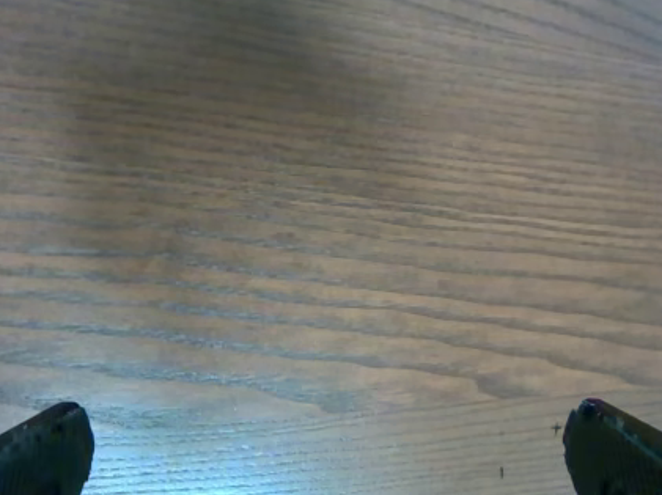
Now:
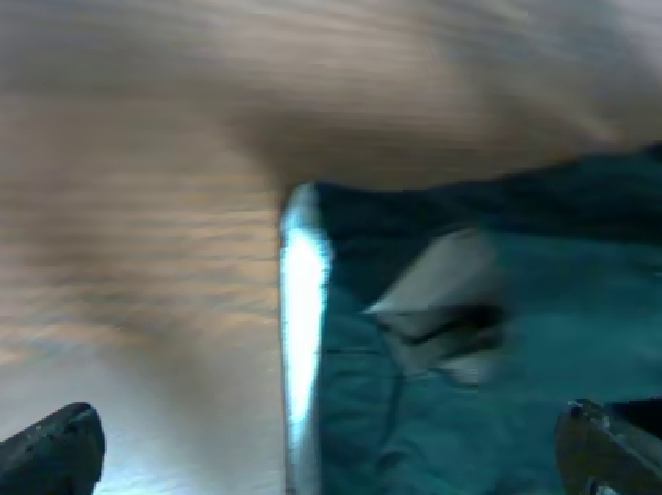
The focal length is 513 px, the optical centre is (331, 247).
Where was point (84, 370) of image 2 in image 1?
out of view
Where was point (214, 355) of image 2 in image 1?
out of view
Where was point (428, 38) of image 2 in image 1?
[432, 16]
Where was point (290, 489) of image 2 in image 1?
out of view
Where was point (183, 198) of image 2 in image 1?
out of view
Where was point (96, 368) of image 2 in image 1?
out of view
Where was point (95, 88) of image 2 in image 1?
out of view
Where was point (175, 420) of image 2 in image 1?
out of view
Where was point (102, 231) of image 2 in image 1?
out of view
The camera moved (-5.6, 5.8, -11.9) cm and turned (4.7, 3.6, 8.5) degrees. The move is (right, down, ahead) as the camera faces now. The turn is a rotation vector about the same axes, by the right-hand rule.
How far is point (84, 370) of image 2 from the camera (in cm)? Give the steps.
Same point in image 1: out of view, so can't triangulate
Estimated depth ≈ 27.1 cm
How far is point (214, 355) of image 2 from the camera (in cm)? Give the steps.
Same point in image 1: out of view, so can't triangulate
Estimated depth ≈ 29.6 cm
